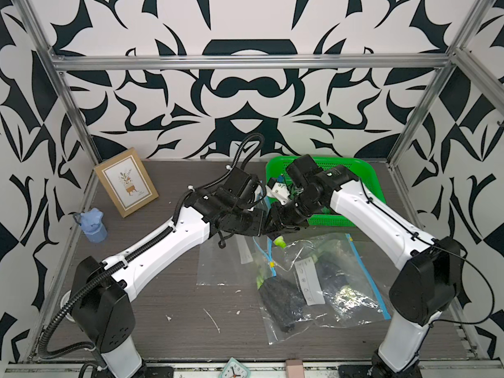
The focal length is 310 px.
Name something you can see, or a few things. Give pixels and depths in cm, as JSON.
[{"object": "near clear zip-top bag", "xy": [319, 281], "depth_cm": 84.6}, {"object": "small pink block", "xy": [295, 369], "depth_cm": 76.2}, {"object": "mint square clock", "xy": [234, 376], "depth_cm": 74.5}, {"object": "gold framed plant picture", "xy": [125, 177], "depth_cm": 103.5}]
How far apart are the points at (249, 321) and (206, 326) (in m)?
0.12
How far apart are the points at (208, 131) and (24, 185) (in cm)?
60.9
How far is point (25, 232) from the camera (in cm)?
86.0
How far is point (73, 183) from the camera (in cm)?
111.1
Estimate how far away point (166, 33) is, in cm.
88.6
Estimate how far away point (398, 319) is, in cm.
56.8
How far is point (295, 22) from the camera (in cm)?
87.4
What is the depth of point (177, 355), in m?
0.80
